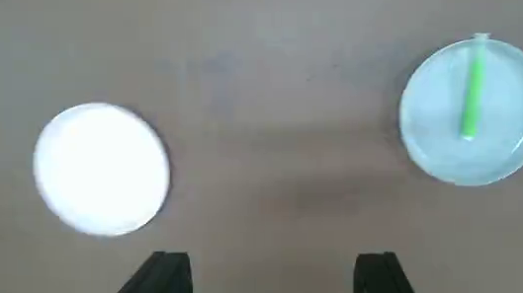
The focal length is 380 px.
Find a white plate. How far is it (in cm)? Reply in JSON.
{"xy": [101, 168], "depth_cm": 52.6}
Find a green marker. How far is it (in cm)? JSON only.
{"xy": [471, 98], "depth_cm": 47.8}
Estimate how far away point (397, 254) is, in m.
0.531
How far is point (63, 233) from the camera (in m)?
0.552
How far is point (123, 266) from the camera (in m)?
0.555
